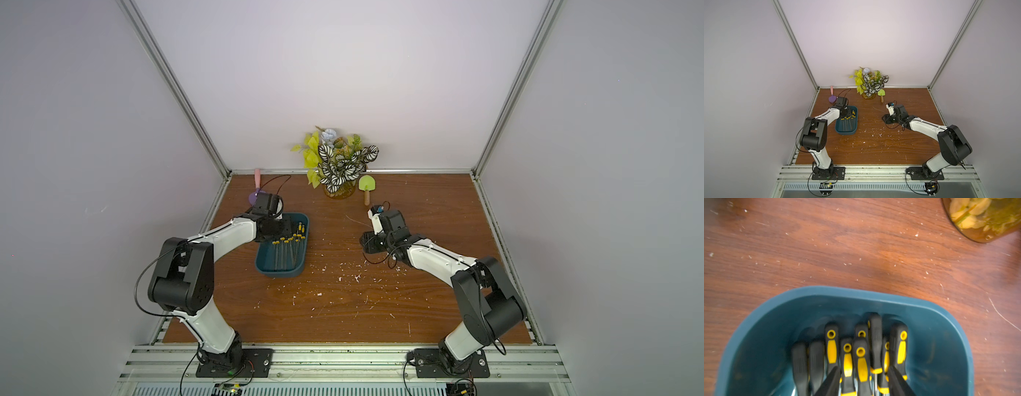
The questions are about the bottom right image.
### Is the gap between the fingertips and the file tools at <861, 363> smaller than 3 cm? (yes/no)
yes

